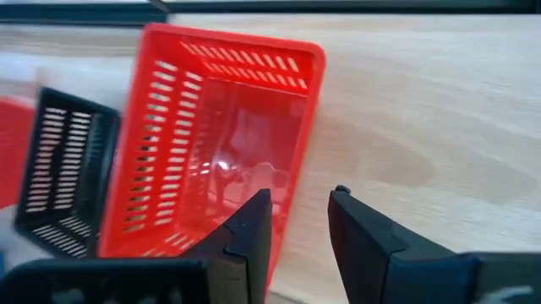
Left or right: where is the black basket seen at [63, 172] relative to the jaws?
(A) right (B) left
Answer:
B
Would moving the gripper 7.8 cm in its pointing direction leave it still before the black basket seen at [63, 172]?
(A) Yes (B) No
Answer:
A
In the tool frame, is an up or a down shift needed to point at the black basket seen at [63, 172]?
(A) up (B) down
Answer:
B
